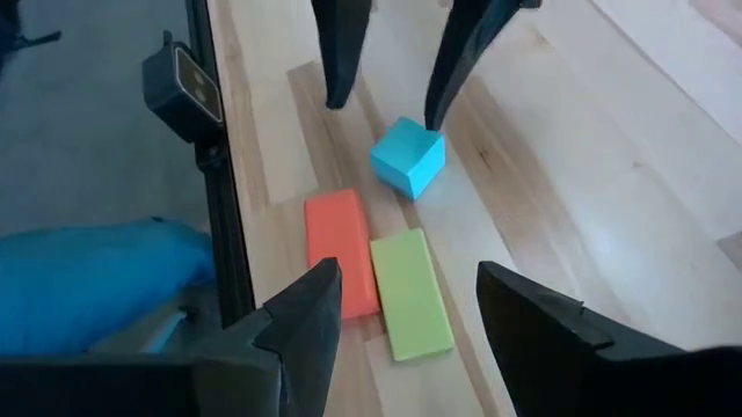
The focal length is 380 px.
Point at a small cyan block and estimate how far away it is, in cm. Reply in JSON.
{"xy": [408, 154], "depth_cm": 20.1}
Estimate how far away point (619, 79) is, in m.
0.229
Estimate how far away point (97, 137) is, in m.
1.685
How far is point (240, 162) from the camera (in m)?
0.266
